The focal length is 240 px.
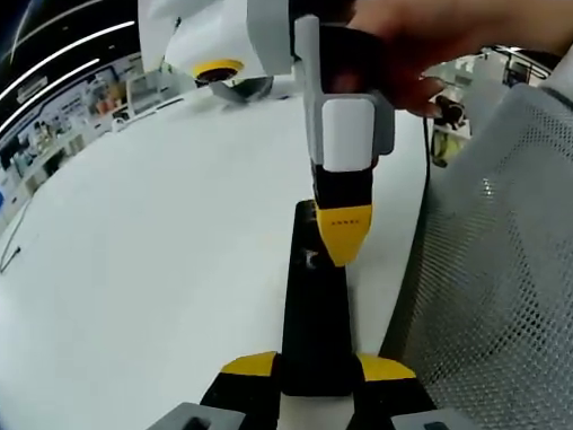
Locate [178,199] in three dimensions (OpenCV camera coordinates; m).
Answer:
(-0.126, -0.020, 0.259)

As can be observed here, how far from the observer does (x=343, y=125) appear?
8.4cm

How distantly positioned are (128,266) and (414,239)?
0.859 feet

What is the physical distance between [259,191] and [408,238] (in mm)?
153

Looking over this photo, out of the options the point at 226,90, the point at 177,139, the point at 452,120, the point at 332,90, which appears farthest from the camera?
the point at 452,120

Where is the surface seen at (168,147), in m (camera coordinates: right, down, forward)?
(-0.228, -0.131, 0.406)

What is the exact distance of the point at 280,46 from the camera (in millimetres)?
94

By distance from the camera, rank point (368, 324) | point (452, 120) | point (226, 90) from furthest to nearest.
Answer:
point (452, 120)
point (226, 90)
point (368, 324)

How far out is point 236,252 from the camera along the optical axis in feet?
0.61

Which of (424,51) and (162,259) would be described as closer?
(424,51)

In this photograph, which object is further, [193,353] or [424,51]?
[193,353]

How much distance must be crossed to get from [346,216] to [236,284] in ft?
0.32

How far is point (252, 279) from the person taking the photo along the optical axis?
0.541 feet

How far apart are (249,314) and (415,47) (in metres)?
0.18

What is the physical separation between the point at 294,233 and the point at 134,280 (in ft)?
0.48

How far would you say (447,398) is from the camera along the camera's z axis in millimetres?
78

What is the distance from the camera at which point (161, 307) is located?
15.2cm

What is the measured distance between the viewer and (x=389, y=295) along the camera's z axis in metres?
0.14

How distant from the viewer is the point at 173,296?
6.28 inches

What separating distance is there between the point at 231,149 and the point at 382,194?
228 mm

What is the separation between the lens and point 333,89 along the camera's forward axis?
80 millimetres

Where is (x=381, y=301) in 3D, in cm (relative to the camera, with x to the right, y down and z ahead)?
(6.1, 5.6, 13.8)

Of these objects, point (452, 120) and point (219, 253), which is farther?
point (452, 120)
